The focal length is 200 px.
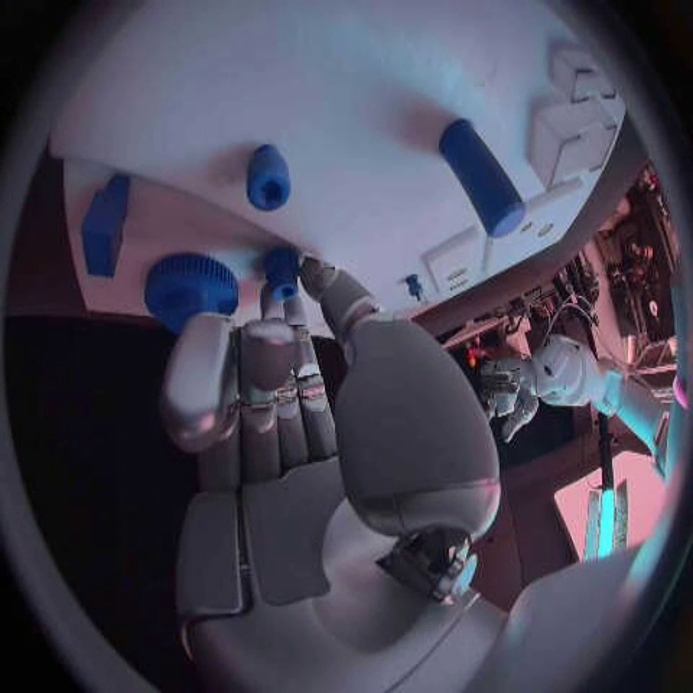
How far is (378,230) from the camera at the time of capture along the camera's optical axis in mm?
106

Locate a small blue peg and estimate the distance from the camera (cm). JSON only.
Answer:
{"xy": [282, 267], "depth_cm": 10.6}

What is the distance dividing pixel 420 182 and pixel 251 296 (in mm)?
126

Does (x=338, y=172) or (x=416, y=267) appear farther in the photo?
(x=416, y=267)

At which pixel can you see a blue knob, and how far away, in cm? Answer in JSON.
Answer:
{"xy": [267, 178], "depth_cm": 4.2}

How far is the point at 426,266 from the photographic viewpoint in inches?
6.57

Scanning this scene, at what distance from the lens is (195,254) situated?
0.082 meters

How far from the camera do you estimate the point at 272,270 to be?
10.7cm

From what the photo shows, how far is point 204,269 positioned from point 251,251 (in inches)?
1.10

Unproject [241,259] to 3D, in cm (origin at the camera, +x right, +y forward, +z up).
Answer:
(-5.8, 10.0, 4.0)

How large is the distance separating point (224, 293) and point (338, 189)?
82mm

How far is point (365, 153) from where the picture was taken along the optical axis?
0.190ft

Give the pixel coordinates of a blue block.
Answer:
(106, 224)

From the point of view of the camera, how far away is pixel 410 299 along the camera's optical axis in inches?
9.60

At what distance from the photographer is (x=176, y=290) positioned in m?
0.083

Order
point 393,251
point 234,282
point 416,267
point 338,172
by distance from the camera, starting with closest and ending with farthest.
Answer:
point 338,172 < point 234,282 < point 393,251 < point 416,267

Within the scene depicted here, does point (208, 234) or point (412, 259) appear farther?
point (412, 259)

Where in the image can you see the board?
(363,88)

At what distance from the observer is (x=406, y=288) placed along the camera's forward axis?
0.675 feet

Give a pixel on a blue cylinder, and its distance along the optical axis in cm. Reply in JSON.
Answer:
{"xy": [481, 178], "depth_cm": 4.4}

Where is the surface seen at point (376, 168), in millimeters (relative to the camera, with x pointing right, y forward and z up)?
(14, 64, 56)

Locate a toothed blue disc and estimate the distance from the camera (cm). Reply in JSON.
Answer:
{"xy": [188, 285], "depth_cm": 8.4}

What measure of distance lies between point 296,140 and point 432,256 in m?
0.135
